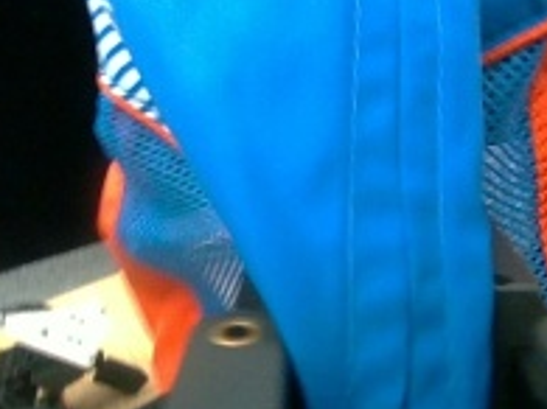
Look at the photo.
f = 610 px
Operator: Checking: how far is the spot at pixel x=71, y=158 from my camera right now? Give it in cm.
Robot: 147.0 cm
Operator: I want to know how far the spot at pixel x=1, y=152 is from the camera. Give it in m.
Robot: 1.403 m
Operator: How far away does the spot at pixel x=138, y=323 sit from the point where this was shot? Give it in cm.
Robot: 60.1 cm
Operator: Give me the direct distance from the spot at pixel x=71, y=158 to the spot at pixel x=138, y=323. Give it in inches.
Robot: 37.8 in
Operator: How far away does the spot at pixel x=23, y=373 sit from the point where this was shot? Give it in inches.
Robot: 16.4 in
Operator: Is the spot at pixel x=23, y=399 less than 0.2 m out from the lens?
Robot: No
